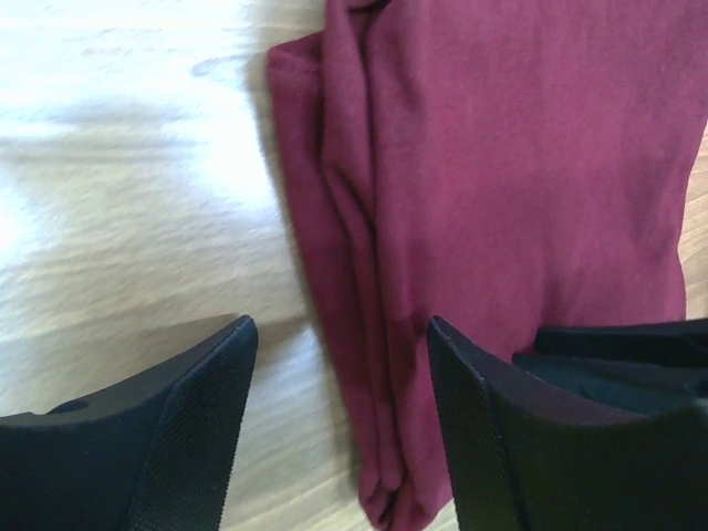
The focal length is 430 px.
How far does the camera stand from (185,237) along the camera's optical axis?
0.14m

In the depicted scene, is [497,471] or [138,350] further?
[138,350]

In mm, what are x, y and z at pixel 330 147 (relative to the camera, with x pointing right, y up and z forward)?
(-9, 40, 140)

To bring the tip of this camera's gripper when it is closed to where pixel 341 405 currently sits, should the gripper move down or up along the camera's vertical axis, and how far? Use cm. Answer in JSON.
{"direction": "down", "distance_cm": 3.7}

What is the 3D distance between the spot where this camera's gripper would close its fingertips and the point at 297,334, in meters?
0.02

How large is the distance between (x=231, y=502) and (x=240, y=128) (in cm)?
13.4

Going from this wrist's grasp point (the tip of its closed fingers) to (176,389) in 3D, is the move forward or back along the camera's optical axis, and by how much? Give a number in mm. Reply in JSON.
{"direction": "back", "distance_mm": 62}

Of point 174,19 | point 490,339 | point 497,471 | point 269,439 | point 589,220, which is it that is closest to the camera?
point 497,471

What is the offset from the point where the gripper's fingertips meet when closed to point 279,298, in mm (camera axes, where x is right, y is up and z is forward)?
(-22, 9, 7)

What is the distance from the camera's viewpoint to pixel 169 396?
0.275ft

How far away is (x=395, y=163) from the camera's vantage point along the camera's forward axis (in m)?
0.14

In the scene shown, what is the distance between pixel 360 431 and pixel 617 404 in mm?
99

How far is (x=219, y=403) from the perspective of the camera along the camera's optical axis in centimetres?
11.2

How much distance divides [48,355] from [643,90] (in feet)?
0.95

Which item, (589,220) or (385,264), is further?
(589,220)

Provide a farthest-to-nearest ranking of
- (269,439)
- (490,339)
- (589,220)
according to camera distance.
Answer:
(589,220)
(490,339)
(269,439)

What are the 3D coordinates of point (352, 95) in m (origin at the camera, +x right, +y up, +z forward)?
(-0.001, 0.055, 0.135)

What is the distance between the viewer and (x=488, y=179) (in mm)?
177

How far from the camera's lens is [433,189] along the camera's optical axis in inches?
6.17

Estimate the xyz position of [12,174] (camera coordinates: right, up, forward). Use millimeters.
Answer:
(-89, 25, 111)

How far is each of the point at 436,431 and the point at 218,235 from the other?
114mm

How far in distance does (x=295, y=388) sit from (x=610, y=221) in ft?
0.61

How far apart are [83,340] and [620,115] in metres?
0.26

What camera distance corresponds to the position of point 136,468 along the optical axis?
0.235 ft

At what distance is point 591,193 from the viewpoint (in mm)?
219

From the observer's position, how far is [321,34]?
0.461ft

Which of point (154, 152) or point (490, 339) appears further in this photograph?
point (490, 339)
